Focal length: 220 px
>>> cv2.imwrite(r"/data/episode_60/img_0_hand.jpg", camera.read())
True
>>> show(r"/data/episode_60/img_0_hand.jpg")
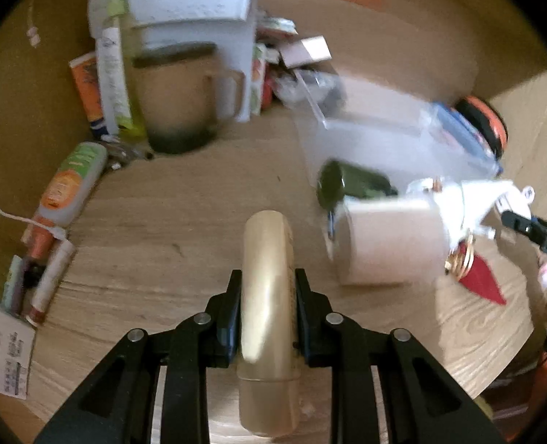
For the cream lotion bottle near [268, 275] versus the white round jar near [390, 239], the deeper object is the white round jar.
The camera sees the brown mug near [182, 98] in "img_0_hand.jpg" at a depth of 17cm.
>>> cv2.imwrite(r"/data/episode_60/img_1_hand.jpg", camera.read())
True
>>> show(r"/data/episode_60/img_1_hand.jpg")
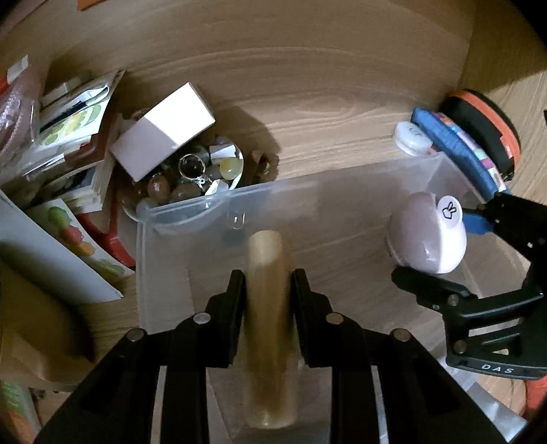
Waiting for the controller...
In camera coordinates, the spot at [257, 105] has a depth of 20cm.
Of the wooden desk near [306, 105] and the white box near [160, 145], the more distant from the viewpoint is the wooden desk.
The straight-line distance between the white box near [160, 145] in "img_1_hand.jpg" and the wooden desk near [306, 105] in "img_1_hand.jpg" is 17cm.
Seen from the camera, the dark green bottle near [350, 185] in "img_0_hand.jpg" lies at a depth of 16cm.
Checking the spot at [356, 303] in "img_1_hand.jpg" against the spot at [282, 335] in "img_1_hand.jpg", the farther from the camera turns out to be the spot at [356, 303] in "img_1_hand.jpg".
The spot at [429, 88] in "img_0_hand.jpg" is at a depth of 34cm.
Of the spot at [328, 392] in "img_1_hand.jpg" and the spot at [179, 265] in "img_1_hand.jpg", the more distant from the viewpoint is the spot at [179, 265] in "img_1_hand.jpg".
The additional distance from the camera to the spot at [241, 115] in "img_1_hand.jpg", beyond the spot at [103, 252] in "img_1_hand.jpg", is 8cm.
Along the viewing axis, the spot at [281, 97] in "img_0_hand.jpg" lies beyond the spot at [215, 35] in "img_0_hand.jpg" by 12cm.
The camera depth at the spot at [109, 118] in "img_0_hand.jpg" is 22cm.
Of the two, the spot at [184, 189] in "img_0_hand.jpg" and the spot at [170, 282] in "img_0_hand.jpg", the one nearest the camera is the spot at [170, 282] in "img_0_hand.jpg".
